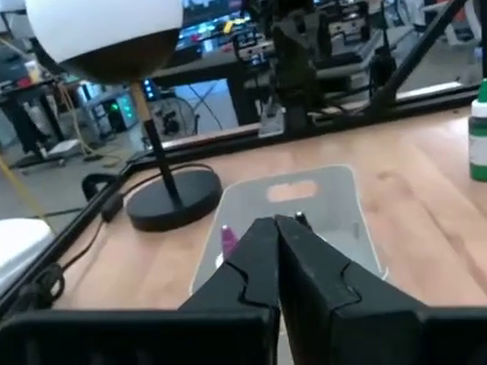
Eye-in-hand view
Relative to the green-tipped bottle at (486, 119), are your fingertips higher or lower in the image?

lower

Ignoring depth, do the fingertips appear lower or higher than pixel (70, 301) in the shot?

higher

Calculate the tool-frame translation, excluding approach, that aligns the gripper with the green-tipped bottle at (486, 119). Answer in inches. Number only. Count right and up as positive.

(+10.7, -1.8)

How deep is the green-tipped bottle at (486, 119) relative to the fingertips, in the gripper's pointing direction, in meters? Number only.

0.316

